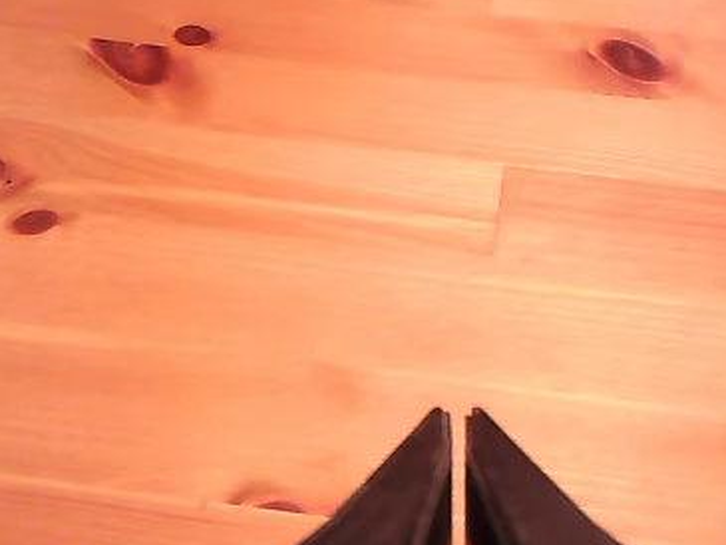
Report the depth value at the spot at 36,323. 28 centimeters.
How much more distant than the spot at 392,522 is the spot at 553,237? 20 centimeters.
Quick one: depth of the spot at 331,542? 9 centimeters.
Estimate depth: the spot at 569,114. 34 centimeters.
Using depth, how far is the spot at 553,237 from the spot at 392,522? 21 centimeters.
In this picture, how far from the camera is the spot at 673,484? 24 centimeters.
Are the camera and the spot at 104,136 separated by more than 20 centimeters? Reply YES or NO. YES.
How far is the spot at 331,542 to the spot at 673,484? 17 centimeters.
